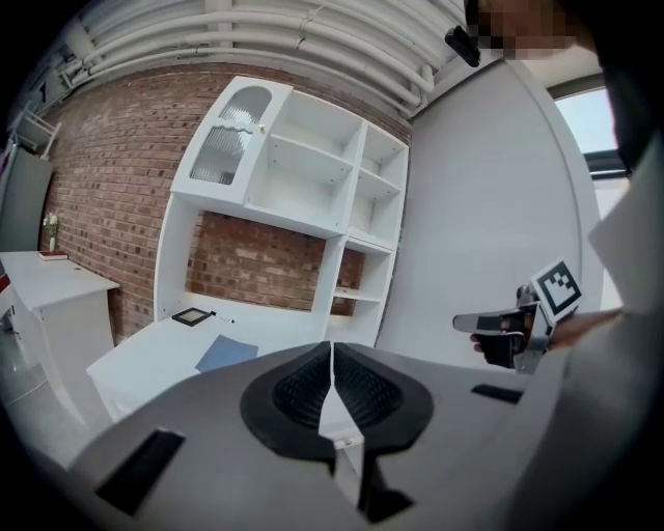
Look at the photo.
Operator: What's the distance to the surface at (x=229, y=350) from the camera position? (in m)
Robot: 0.465 m.
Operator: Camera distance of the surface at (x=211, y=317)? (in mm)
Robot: 643 mm.
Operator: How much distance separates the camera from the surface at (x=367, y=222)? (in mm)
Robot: 976 mm.
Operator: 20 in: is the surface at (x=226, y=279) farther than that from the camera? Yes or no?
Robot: Yes.
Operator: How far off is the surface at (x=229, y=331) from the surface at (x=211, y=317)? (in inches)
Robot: 6.2 in.
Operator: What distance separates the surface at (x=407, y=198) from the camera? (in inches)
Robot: 45.3 in.
